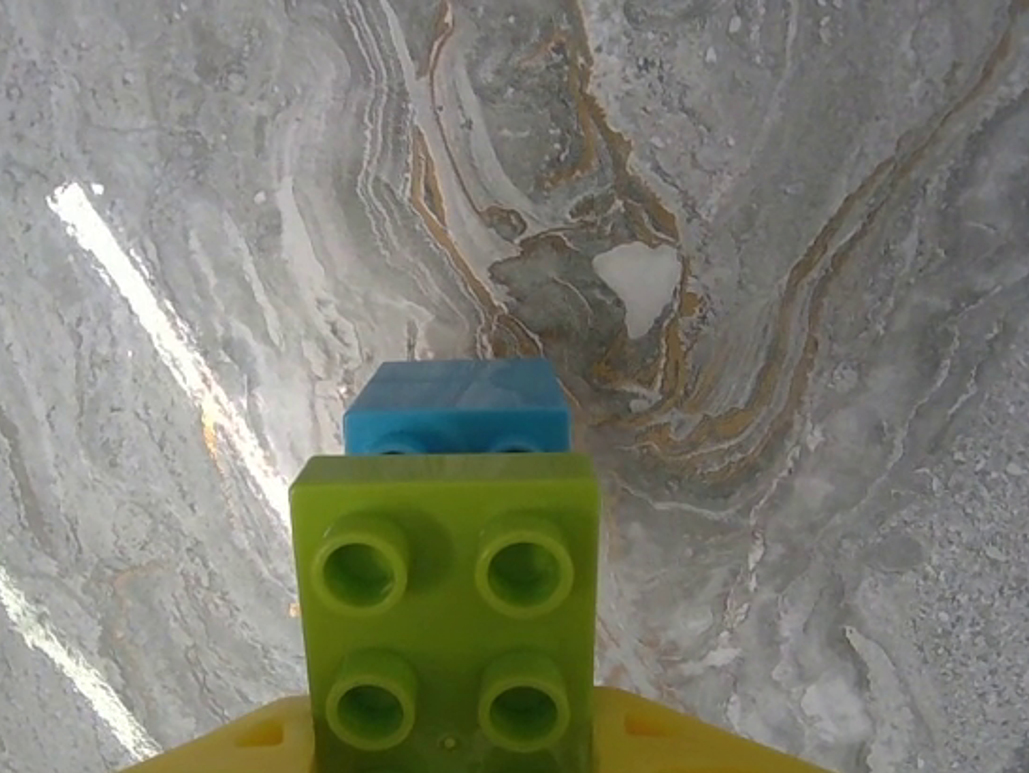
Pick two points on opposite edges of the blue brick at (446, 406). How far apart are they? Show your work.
True size ≈ 3.4 cm
Edge pixels: (348, 409), (567, 404)
Size in the image = √((567 - 348)² + (409 - 404)²) = 219 px
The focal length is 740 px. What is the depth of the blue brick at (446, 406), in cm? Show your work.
Distance = focal length · true size / size in the image = 740 · 3.4 / 219 = 11.5 cm
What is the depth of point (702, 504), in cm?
18.6
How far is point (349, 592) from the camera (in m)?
0.077
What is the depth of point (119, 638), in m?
0.217
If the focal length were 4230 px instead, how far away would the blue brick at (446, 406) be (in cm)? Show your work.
Distance = focal length · true size / size in the image = 4230 · 3.4 / 219 = 65.7 cm
